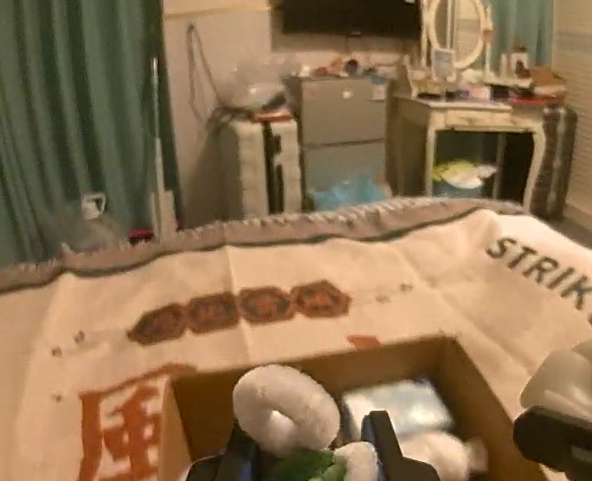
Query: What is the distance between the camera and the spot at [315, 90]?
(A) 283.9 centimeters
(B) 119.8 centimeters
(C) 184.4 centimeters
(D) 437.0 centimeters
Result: C
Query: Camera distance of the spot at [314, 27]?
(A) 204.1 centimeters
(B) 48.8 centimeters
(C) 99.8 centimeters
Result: A
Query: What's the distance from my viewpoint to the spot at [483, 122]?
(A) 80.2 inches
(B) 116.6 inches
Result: A
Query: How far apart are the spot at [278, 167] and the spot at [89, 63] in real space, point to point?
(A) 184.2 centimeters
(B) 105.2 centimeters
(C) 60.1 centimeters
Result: B
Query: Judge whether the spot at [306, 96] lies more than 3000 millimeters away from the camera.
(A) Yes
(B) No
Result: B
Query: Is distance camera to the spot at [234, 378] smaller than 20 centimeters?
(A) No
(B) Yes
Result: A
